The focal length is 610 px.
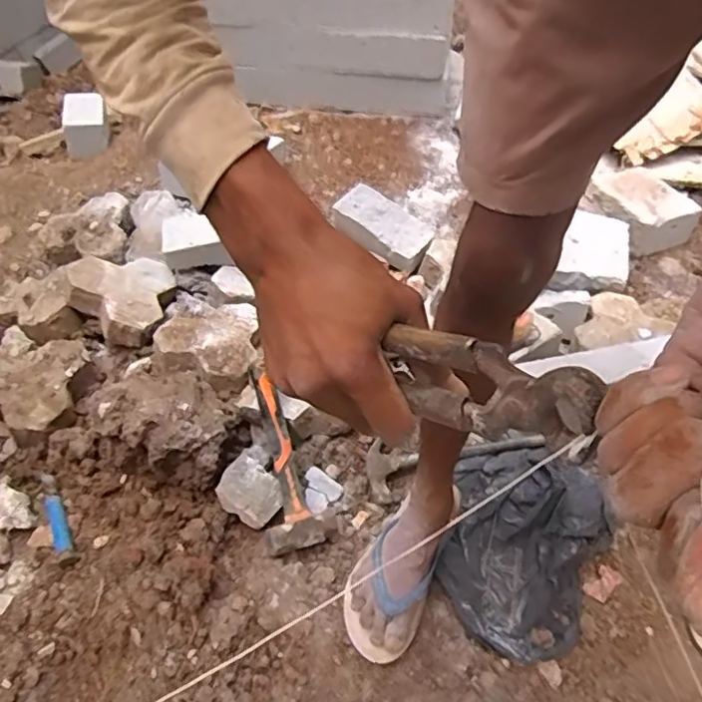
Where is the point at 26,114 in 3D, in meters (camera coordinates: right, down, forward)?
(-1.007, -0.735, 1.891)

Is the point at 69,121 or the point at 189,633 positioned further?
the point at 69,121

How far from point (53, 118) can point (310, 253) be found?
6.293 ft

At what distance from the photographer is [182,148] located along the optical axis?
32.7cm

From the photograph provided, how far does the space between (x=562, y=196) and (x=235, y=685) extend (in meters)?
0.715

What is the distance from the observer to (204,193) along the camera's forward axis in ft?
1.100

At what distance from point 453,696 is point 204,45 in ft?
2.621

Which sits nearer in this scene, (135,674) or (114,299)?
(135,674)

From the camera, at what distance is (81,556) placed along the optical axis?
857 mm

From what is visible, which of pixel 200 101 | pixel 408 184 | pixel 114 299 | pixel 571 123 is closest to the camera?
pixel 200 101

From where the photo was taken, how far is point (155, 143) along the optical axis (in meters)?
0.331

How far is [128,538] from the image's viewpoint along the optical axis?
88.4 cm

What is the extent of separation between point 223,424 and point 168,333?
23.7 centimetres

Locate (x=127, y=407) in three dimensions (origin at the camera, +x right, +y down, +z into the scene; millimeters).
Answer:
(-326, 82, 887)

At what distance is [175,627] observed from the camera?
2.674 ft

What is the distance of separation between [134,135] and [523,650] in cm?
157.2

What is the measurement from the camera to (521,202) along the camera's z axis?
51.3 cm

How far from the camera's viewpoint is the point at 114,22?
31.4 cm

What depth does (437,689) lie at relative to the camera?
79.0 cm

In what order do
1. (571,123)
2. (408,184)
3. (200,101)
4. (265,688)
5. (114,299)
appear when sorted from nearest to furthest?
(200,101) < (571,123) < (265,688) < (114,299) < (408,184)

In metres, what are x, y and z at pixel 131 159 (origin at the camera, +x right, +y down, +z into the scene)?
(-0.544, -0.475, 1.506)

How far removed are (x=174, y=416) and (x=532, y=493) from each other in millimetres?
541

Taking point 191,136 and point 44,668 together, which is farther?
point 44,668
